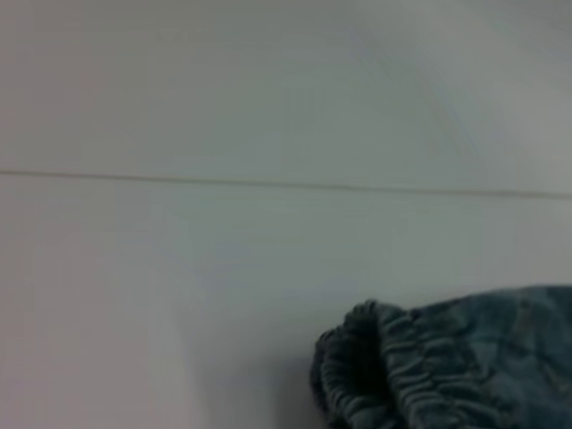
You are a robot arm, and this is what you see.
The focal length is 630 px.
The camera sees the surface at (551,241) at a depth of 455 millimetres.
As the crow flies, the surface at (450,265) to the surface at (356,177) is 89 millimetres.
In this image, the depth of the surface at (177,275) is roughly 317 millimetres.
